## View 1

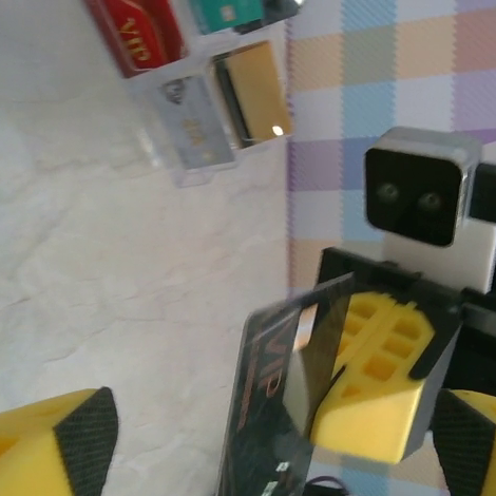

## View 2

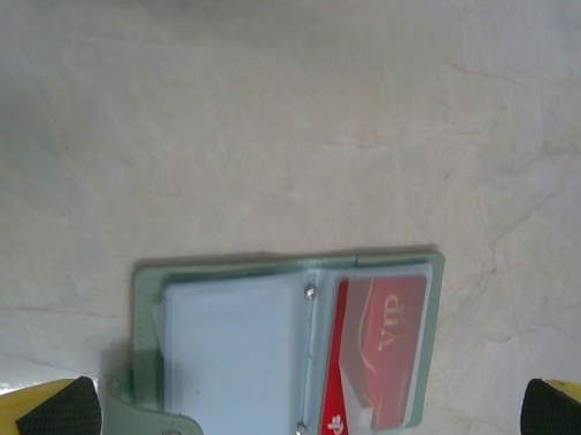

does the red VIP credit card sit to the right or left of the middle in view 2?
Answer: Right.
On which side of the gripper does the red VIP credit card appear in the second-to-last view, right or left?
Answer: Left.
